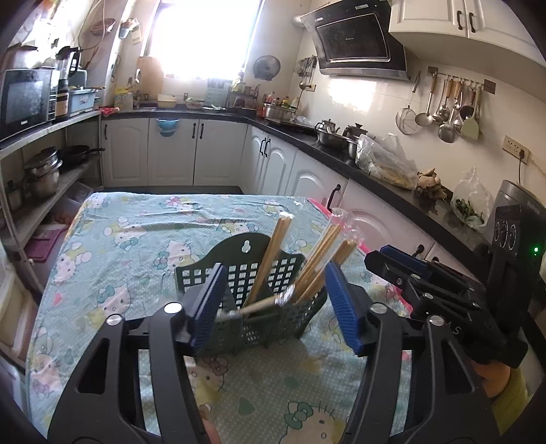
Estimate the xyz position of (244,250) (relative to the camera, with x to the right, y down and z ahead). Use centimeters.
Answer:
(-3.5, 4.0, 25.6)

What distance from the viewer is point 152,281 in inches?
12.67

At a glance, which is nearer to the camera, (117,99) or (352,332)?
(352,332)

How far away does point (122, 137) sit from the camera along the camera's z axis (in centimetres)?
125.0

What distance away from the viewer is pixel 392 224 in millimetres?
564

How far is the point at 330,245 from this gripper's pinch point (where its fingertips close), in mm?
129

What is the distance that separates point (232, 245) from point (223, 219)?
31.8 cm

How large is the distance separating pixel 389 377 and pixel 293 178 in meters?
1.068

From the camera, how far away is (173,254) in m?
0.395

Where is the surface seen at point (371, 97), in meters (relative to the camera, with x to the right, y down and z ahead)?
(0.673, -0.824, 1.148)

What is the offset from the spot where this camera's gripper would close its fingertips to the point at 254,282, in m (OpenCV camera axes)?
(-0.024, 0.048, 0.133)

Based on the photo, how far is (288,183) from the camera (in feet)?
3.695

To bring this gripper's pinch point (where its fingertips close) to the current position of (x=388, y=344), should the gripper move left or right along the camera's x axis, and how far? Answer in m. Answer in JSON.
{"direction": "right", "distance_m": 0.039}

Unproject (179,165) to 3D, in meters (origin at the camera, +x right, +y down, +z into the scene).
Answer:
(-0.780, -0.442, 1.596)

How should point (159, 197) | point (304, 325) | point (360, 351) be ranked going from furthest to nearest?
1. point (159, 197)
2. point (304, 325)
3. point (360, 351)

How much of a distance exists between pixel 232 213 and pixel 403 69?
3.951ft

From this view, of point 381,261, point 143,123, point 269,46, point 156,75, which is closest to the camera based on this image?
point 381,261

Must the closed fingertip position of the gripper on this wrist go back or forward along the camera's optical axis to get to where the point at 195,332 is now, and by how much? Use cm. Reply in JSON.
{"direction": "back", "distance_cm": 6.3}

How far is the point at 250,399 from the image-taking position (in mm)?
196

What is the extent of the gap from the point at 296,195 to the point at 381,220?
20.42 inches

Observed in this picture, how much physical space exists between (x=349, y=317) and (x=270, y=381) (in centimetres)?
24.1

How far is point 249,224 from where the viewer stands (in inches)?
21.94

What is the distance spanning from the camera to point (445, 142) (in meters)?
0.754

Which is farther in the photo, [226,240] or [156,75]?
[156,75]

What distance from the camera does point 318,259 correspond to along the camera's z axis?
0.820ft

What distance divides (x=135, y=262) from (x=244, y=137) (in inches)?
61.49

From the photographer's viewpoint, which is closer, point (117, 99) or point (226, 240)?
point (226, 240)
